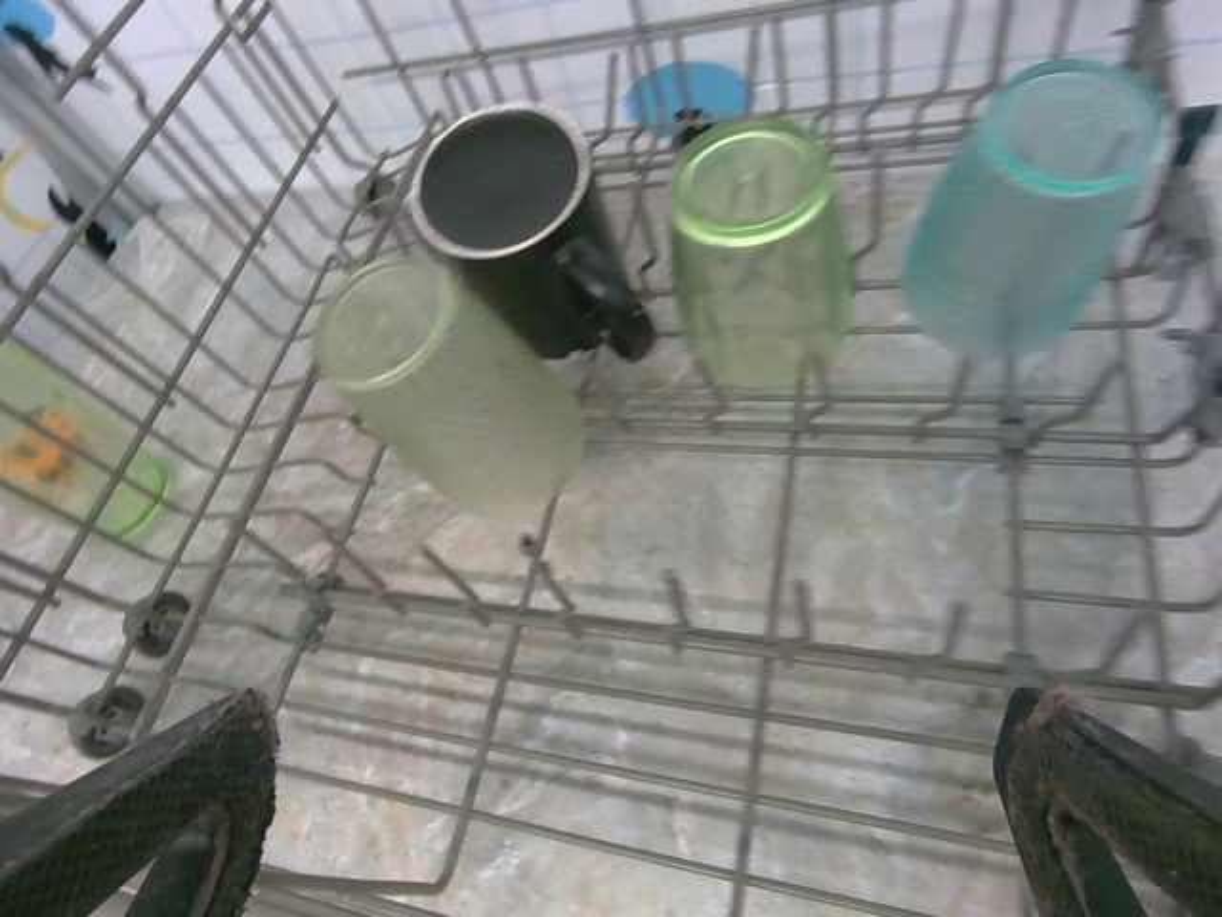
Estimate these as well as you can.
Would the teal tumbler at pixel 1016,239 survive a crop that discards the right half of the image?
no
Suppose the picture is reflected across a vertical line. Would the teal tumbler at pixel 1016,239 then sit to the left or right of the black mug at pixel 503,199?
left
